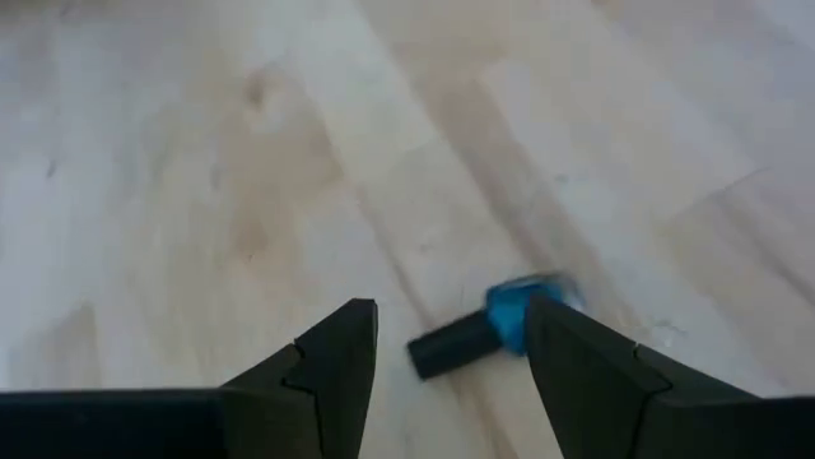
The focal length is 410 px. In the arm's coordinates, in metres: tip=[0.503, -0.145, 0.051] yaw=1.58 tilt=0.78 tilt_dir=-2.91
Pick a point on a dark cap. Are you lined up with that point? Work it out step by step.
Dark cap: at (445, 349)
Where the gripper would land if it went straight down: (465, 332)
Error right in the picture ≈ -0.008 m
Error up in the picture ≈ -0.006 m
Picture right, in the arm's axes = (cos(yaw), sin(yaw)) = (cos(1.58), sin(1.58)) = (-0.009, 1.000)
Picture up, in the arm's axes = (-sin(yaw), cos(yaw)) = (-1.000, -0.009)
Move = error right * picture right + error up * picture up = -0.008 * (-0.009, 1.000) + (-0.006) * (-1.000, -0.009) = (0.006, -0.008) m
Target = tip + move = (0.503, -0.145) + (0.006, -0.008) = (0.509, -0.153) m
Distance to move = sqrt(0.006^2 + (-0.008)^2) = 0.010 m
Lined up (within 0.02 m)? 0.010 < 0.02, so yes
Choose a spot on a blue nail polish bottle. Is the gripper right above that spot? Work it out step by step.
Blue nail polish bottle: at (512, 316)
Where the gripper would land if it went straight down: (465, 332)
Error right in the picture ≈ 0.017 m
Error up in the picture ≈ 0.005 m
Picture right, in the arm's axes = (cos(yaw), sin(yaw)) = (cos(1.58), sin(1.58)) = (-0.009, 1.000)
Picture up, in the arm's axes = (-sin(yaw), cos(yaw)) = (-1.000, -0.009)
Move = error right * picture right + error up * picture up = 0.017 * (-0.009, 1.000) + 0.005 * (-1.000, -0.009) = (-0.005, 0.017) m
Target = tip + move = (0.503, -0.145) + (-0.005, 0.017) = (0.498, -0.128) m
Distance to move = sqrt((-0.005)^2 + 0.017^2) = 0.018 m
Lined up (within 0.02 m)? 0.018 < 0.02, so yes
